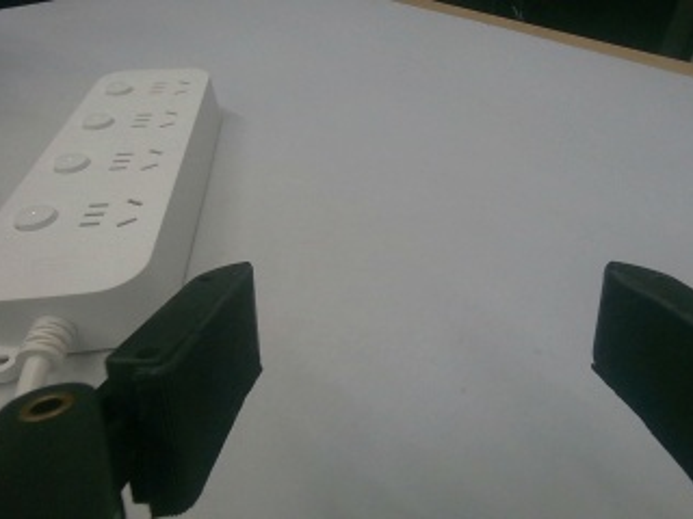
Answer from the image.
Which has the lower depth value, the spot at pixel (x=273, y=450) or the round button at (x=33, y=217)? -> That's the spot at pixel (x=273, y=450).
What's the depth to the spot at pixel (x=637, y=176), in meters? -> Approximately 0.279 meters.
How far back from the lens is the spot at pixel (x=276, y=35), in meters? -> Looks like 0.470 meters.
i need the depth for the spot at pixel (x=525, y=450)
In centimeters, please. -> Around 15.4 centimeters.
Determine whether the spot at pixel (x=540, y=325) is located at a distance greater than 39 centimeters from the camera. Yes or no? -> no
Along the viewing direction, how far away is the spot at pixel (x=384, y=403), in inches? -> Around 6.7 inches.
